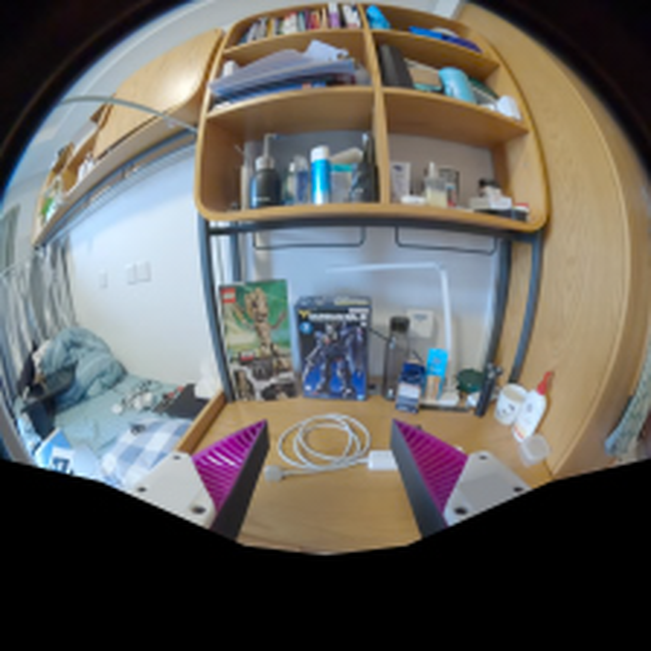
Out of the point at (x=297, y=425) and the point at (x=382, y=353), closest to the camera is the point at (x=297, y=425).
For the point at (x=309, y=120) versus the point at (x=158, y=294), the deeper object is the point at (x=158, y=294).
The range from the camera to the point at (x=515, y=210) is 41.8 cm.
The point at (x=143, y=385) sits 103.5 cm from the camera.
The distance of the point at (x=143, y=385) from the point at (x=382, y=353) is about 116.9 cm.
